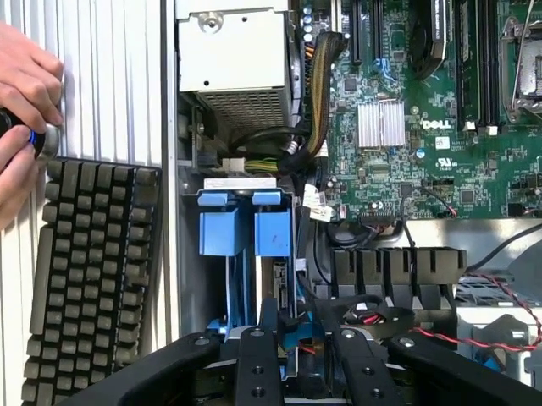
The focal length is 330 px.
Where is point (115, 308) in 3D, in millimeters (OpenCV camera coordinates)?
(-162, 106, 346)

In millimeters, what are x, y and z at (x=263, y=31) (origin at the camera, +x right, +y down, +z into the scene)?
(-4, -102, 193)

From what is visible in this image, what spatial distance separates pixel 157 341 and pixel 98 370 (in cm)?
6.4

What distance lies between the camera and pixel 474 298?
0.27 meters

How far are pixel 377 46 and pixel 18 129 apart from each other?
36.9cm

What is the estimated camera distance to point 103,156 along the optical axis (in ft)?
1.25

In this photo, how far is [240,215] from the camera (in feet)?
0.71

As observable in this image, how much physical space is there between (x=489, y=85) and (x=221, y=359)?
345 millimetres

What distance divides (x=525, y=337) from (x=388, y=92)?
238 mm

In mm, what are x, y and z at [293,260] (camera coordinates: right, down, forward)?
(14, 33, 209)

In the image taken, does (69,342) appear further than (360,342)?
Yes

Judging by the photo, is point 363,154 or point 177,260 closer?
point 177,260

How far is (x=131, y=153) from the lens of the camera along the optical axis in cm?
37.9

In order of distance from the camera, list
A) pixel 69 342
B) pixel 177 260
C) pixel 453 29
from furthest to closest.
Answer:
pixel 69 342 → pixel 453 29 → pixel 177 260

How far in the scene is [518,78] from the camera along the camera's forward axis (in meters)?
0.32

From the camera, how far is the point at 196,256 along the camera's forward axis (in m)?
0.23

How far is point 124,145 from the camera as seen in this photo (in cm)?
38.0

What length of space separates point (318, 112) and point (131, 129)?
0.23 meters

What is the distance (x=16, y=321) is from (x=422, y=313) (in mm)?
444

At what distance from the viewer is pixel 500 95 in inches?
12.47

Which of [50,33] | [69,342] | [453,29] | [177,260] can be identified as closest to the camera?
[177,260]

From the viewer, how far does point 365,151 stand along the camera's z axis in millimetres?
331

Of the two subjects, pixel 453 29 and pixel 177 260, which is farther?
pixel 453 29
